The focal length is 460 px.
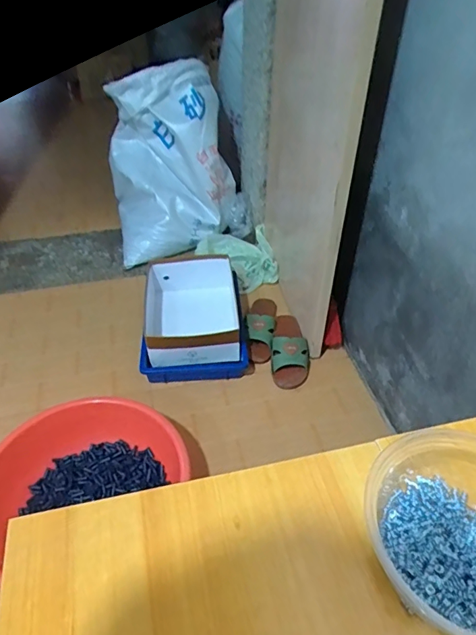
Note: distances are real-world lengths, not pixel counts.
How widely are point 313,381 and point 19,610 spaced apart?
845mm

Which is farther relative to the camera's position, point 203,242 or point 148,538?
point 203,242

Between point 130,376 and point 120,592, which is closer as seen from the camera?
point 120,592

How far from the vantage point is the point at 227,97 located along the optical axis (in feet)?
4.597

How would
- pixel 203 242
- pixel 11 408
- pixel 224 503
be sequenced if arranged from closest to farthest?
1. pixel 224 503
2. pixel 11 408
3. pixel 203 242

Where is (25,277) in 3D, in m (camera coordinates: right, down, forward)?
(-0.600, -0.113, 1.297)

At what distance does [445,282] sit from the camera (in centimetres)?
73.4

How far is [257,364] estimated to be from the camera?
1083mm

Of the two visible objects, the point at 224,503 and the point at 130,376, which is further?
the point at 130,376

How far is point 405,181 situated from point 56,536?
737 millimetres

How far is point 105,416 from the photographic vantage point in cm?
89.5

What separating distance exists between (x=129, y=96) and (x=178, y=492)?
107.3 centimetres

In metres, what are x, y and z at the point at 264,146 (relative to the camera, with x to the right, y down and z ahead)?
(0.072, -0.462, 1.242)

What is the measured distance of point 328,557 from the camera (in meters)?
0.327

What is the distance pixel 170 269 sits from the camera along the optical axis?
47.19 inches

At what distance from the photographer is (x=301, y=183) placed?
41.81 inches

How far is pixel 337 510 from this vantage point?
0.353 meters

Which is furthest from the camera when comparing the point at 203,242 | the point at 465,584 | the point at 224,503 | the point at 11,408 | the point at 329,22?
the point at 203,242

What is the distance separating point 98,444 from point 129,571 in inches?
24.52

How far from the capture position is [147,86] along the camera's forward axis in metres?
1.232

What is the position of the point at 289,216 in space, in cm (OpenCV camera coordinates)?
(14.1, -27.6, 125.2)

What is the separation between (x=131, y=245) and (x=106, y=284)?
14.4cm

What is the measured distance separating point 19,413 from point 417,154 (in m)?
0.914
